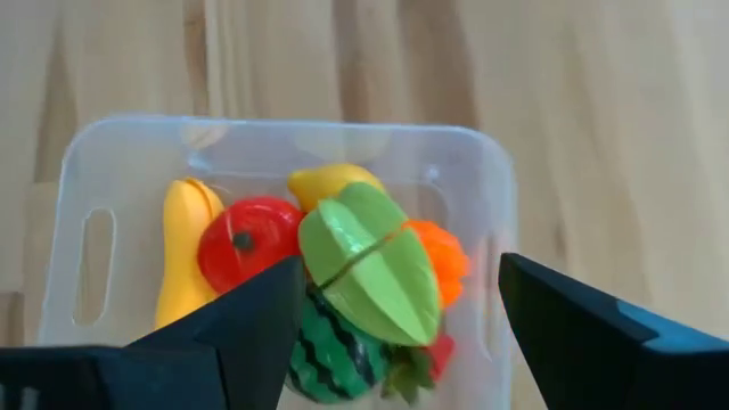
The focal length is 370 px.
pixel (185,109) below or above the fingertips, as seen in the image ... above
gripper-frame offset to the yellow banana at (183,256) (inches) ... left: 4.3 / down: 1.5 / forward: 3.1
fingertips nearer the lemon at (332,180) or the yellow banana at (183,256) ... lemon
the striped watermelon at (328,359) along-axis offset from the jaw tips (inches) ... 1.6
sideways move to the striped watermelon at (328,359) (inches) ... left: 1.2
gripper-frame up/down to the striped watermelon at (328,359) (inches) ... down: 2.8
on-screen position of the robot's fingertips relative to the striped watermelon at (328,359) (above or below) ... above
